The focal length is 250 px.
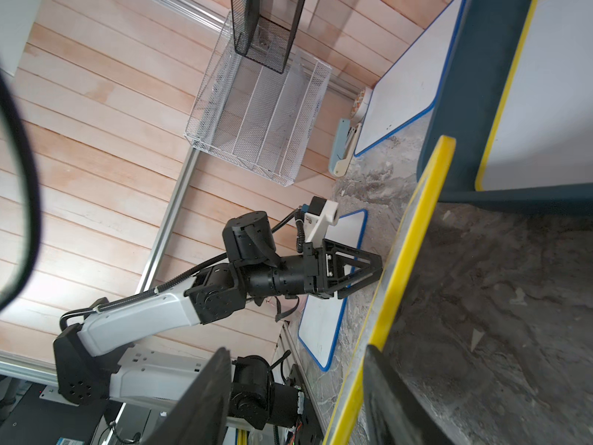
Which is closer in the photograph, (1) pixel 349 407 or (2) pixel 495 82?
(1) pixel 349 407

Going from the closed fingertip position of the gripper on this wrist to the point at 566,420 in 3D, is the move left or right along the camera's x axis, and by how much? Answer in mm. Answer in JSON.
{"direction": "right", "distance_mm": 166}

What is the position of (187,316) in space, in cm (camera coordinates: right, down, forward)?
(-16.3, 13.2, 37.5)

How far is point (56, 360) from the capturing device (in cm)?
37.1

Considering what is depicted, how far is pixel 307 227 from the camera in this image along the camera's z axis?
380 mm

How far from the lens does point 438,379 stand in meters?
0.243

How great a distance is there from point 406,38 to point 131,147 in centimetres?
76.0

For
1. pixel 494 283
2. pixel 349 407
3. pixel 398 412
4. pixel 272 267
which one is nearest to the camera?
pixel 398 412

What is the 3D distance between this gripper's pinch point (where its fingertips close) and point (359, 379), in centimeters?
2.7

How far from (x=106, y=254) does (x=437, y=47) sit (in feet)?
2.962

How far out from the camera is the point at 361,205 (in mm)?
543

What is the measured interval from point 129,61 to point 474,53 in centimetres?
83.2

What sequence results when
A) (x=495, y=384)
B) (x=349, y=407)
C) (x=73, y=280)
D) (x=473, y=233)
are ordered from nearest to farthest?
(x=349, y=407) < (x=495, y=384) < (x=473, y=233) < (x=73, y=280)

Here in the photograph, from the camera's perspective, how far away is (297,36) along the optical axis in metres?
0.684

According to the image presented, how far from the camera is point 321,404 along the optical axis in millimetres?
436

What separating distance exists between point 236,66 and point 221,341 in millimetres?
746

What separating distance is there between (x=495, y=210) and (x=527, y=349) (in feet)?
0.366

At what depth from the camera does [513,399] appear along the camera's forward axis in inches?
7.16

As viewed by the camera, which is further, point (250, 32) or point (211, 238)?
point (211, 238)

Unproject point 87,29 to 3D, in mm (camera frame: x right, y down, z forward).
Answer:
(-570, -490, 674)

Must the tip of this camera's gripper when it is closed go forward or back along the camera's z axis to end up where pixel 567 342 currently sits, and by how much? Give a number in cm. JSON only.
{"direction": "forward", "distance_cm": 6.8}

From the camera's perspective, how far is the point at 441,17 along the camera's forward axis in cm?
46.4

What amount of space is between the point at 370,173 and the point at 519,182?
33.3 cm

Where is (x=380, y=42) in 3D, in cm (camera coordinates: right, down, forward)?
(20.5, -40.7, 59.7)

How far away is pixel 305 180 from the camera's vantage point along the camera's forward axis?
79.2 cm

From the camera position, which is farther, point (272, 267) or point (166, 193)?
point (166, 193)

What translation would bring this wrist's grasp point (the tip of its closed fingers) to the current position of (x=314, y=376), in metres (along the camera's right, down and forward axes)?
(0.034, 0.235, 0.401)
